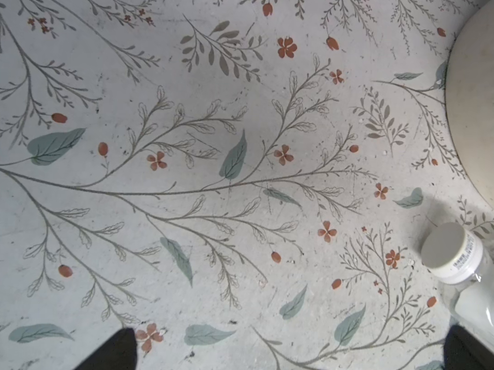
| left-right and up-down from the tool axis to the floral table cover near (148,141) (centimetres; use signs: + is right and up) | -9.1, +1.0 |
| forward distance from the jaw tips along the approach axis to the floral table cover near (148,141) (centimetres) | 13.2 |
